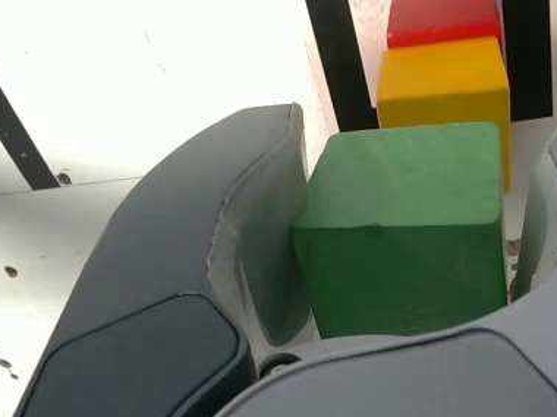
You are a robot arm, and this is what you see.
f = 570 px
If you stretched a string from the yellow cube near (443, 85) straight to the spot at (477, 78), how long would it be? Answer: 11 mm.
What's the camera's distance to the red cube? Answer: 203 mm.
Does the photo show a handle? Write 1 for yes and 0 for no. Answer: 0
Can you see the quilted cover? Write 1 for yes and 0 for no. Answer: 0
